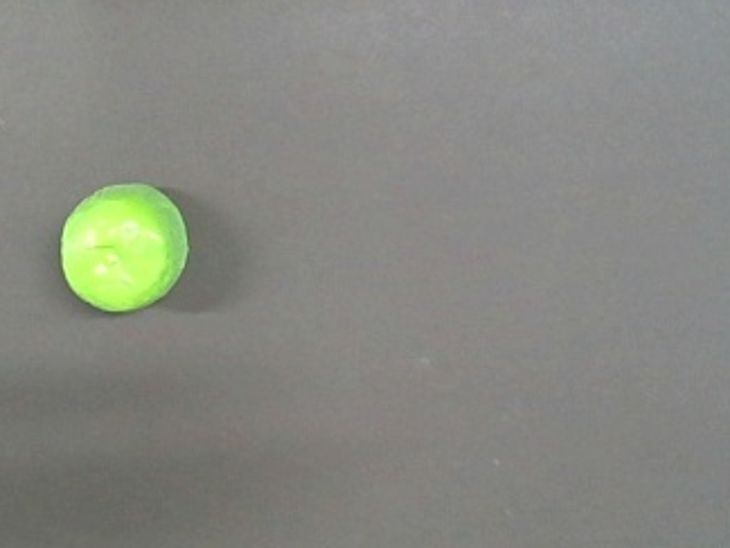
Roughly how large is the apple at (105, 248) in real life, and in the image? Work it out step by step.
True size ≈ 7.5 cm
Endpoints: (59, 248), (188, 248)
Apparent size = 188 - 59 = 129 px
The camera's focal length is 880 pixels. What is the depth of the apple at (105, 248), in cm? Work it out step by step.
Depth = focal length · true size / apparent size = 880 · 7.5 / 129 = 51.2 cm
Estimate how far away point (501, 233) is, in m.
0.552
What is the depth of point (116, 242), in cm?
49.6
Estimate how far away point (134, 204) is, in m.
0.507
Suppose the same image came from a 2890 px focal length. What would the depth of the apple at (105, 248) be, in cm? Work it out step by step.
Depth = focal length · true size / apparent size = 2890 · 7.5 / 129 = 168.0 cm
